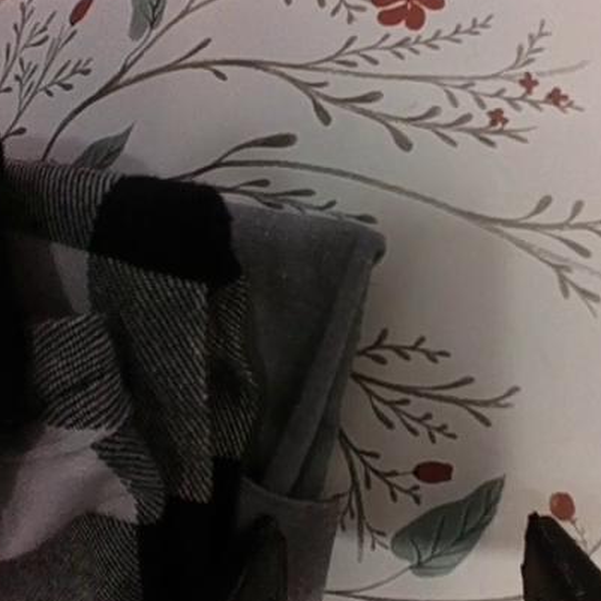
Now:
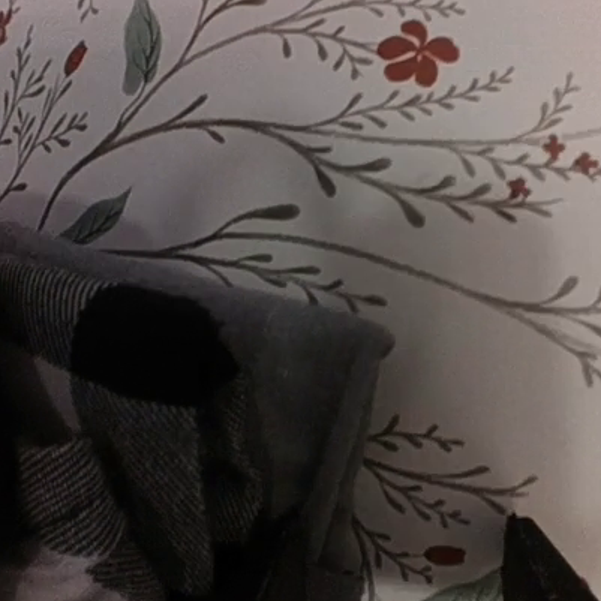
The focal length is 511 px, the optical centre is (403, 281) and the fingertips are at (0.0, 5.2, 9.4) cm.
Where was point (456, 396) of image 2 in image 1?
[442, 308]
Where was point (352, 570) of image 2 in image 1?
[341, 492]
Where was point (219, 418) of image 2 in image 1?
[222, 317]
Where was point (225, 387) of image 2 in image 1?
[227, 287]
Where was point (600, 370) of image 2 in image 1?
[574, 283]
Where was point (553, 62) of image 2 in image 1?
[528, 11]
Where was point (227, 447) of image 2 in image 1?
[228, 346]
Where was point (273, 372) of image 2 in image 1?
[272, 275]
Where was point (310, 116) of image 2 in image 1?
[309, 55]
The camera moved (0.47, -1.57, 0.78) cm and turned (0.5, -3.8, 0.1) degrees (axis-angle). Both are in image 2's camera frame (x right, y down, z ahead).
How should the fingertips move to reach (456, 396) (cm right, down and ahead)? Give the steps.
In image 1: (442, 308)
Lens distortion: small
Without the rotation = (442, 308) rotated by (-0.5, 3.8, -0.1) degrees = (476, 313)
Parallax in y = 313 - 396 = -83 px
Pixels from centre = 313 - 281 = 32 px
Depth = (focal length * move down - pixels from centre * move ahead) / parallax = (511 * (-1.57) - 32 * 0.78) / (-83) = (-802.27 - 24.96) / (-83) = -827.23 / (-83) = 10.0 cm
Right of the camera = (x - centre x) * depth / focal length = (456 - 403) * 10.0 / 511 = 1.0 cm
Down from the camera = (y - centre y) * depth / focal length = (396 - 281) * 10.0 / 511 = 2.3 cm
Offset = (right, down, depth) - fingertips = (1.0, 2.3, 10.0) - (0.0, 5.2, 9.4) = (1.0, -2.9, 0.6) cm
Between the fingers? no
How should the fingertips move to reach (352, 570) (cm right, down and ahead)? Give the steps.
In image 1: (341, 492)
Lens distortion: too large to triangulate
Depth ~ 10.3 cm
Right of the camera ~ -1.1 cm
Down from the camera ~ 6.6 cm
Offset = (right, down, depth) - fingertips = (-1.1, 6.6, 10.3) - (0.0, 5.2, 9.4) = (-1.1, 1.4, 0.9) cm
Between the fingers? maybe
